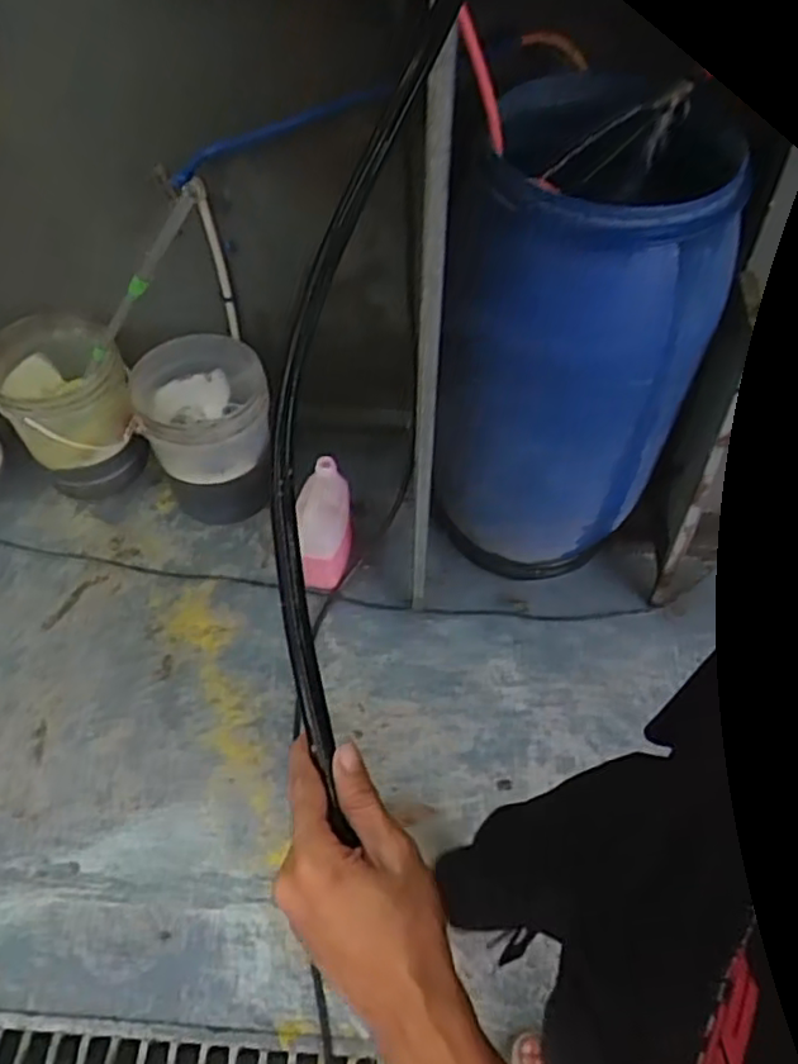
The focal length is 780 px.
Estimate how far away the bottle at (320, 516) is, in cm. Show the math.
Edges: (320, 457), (328, 591)
Real span ≈ 30.3 cm
Span in pixels = √((328 − 320)² + (591 − 457)²) = 134 px
Depth = focal length × real span ÷ span in pixels = 780 × 30.3 ÷ 134 = 176.4 cm
